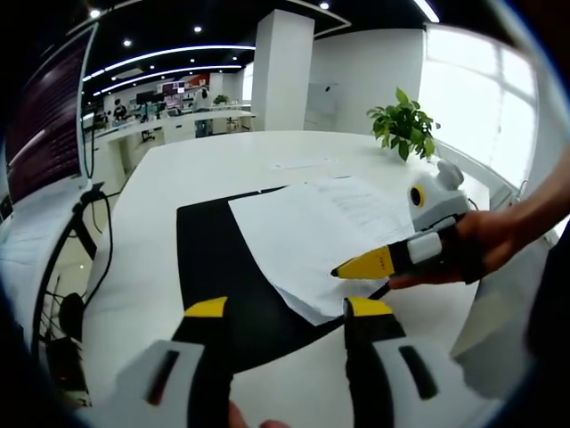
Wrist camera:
The photo places pixel column 431, row 257 at a depth of 0.13 m.
The photo places pixel column 327, row 135 at a depth of 1.11 m.
The photo places pixel column 243, row 65 at a depth of 5.32 m.
The photo places pixel column 423, row 168 at a depth of 0.81 m.
The photo places pixel column 183, row 132 at a depth of 1.81 m.
The photo places pixel column 161, row 117 at a depth of 2.26 m.
Pixel column 273, row 57 is at a depth of 2.03 m.
